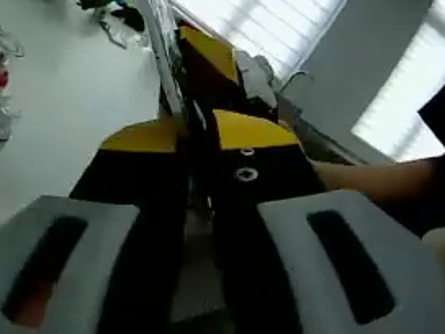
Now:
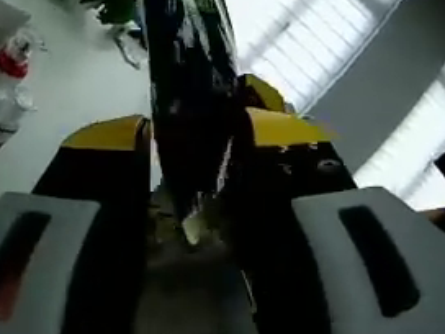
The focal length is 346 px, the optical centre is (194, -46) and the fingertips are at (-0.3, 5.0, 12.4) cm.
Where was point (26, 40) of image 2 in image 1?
[1, 50]
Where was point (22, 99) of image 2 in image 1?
[6, 108]
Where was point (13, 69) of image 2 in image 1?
out of view
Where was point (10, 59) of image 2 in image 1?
out of view
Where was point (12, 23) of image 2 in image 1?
out of view
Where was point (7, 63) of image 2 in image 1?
out of view
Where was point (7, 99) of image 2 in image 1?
out of view
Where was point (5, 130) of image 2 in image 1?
out of view
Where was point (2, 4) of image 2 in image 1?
out of view
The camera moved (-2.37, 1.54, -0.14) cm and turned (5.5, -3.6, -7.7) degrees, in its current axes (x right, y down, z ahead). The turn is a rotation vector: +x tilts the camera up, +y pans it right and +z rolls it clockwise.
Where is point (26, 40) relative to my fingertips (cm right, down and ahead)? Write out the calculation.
In image 1: (1, 50)
Lens distortion: too large to triangulate
Depth: about 31.7 cm
Right of the camera: about -17.1 cm
Down from the camera: about 8.7 cm
From the fingertips = (right, down, depth) - fingertips = (-17.1, 8.7, 31.7) - (-0.3, 5.0, 12.4) = (-16.8, 3.7, 19.3) cm
Between the fingers? no
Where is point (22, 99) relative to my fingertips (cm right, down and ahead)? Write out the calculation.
In image 1: (6, 108)
Lens distortion: too large to triangulate
Depth: about 28.4 cm
Right of the camera: about -16.7 cm
Down from the camera: about 13.9 cm
From the fingertips = (right, down, depth) - fingertips = (-16.7, 13.9, 28.4) - (-0.3, 5.0, 12.4) = (-16.4, 8.9, 16.0) cm
Between the fingers? no
